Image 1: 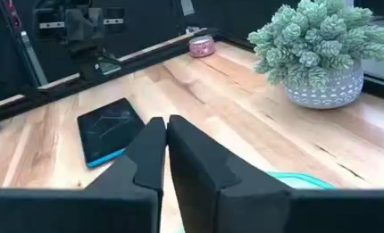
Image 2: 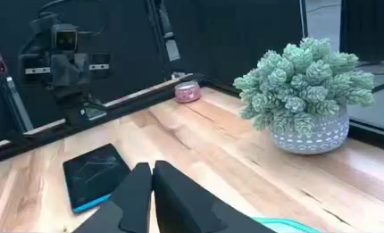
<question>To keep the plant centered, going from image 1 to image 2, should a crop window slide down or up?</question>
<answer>Down.</answer>
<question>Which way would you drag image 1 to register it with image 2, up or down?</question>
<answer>Down.</answer>
